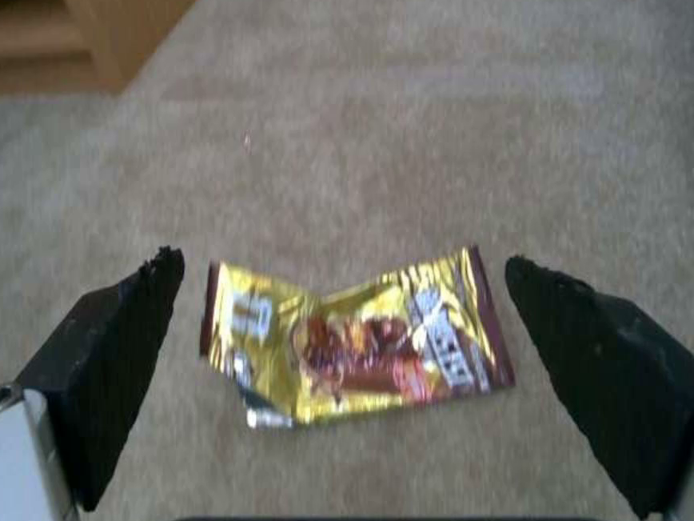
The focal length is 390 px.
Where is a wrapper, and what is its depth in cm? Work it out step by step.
Pixel: (350, 345)
Edges: (200, 347), (501, 330)
Size in the image = √((501 - 200)² + (347 - 330)²) = 301 px
Actual size ≈ 19.7 cm
Distance from the camera = focal length × actual size / size in the image = 390 × 19.7 / 301 = 25.5 cm
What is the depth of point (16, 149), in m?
0.57
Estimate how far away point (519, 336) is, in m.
0.26
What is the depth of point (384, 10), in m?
0.54
